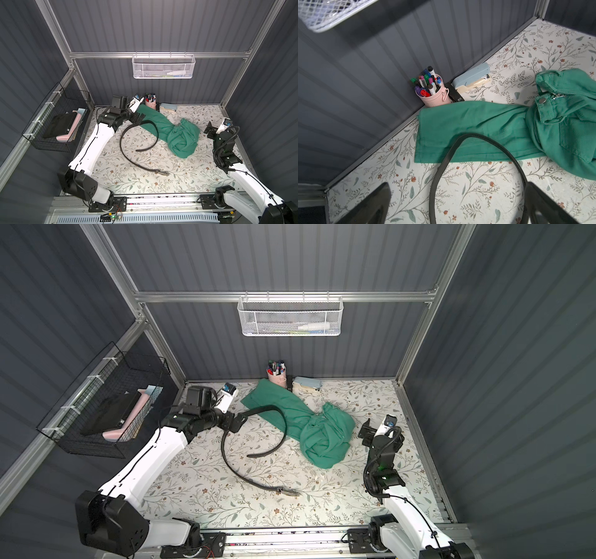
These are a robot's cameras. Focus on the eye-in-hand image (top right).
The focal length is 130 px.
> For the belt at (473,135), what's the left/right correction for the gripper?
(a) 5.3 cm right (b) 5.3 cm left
(a) 5.3 cm right
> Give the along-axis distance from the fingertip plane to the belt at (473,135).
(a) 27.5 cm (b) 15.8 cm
(a) 27.5 cm
